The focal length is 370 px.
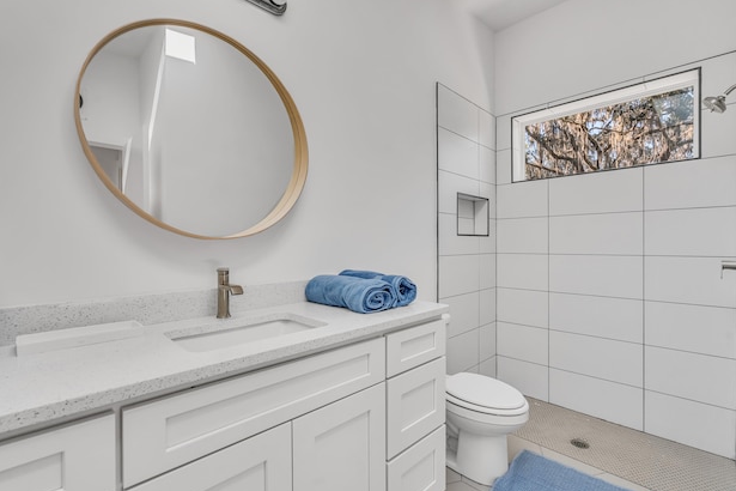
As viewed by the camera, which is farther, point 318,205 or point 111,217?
point 318,205

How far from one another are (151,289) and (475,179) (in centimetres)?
208

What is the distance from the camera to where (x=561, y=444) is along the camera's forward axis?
2030 millimetres

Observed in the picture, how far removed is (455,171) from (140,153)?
5.83 ft

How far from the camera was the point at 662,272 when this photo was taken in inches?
82.1

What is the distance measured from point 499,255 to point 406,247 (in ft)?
3.46

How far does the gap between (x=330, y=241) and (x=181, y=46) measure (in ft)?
3.00

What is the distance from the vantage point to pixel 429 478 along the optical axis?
1482 mm

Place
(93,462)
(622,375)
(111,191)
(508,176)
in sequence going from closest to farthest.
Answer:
(93,462), (111,191), (622,375), (508,176)

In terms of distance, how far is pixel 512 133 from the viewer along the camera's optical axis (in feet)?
8.89

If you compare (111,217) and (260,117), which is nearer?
(111,217)

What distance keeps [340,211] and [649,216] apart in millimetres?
1799

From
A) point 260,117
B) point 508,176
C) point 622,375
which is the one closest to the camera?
point 260,117

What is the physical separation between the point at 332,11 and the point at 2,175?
1402 mm

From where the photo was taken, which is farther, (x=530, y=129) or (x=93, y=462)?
(x=530, y=129)

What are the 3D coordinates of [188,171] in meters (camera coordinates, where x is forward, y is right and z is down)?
(1.30, -0.63, -0.26)

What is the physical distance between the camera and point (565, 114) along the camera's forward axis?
256cm

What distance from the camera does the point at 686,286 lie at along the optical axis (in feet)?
6.58

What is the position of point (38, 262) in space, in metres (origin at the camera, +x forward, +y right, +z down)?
(1.02, -0.89, 0.05)

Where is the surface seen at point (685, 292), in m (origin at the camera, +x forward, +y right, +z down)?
(2.01, 1.73, 0.26)

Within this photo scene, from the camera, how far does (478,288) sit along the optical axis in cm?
259

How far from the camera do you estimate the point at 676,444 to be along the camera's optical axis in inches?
79.3

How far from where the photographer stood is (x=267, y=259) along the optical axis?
1480 millimetres
